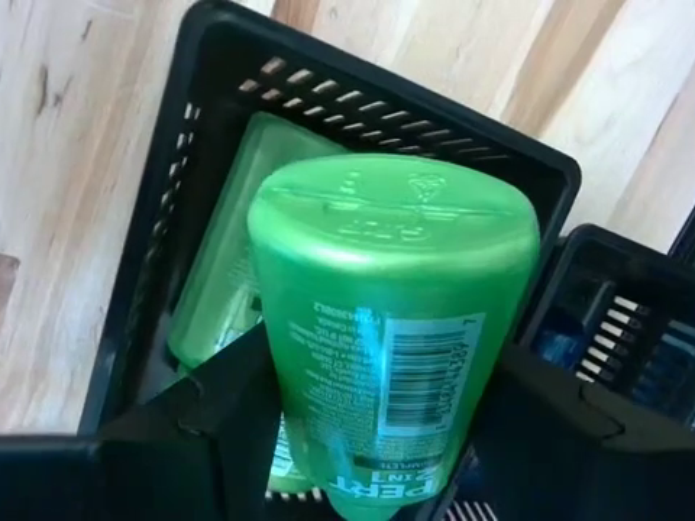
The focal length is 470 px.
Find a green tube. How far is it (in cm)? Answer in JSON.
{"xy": [396, 310], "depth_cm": 6.3}
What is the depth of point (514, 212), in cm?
6.9
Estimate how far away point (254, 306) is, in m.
0.139
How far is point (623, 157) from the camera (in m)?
0.211
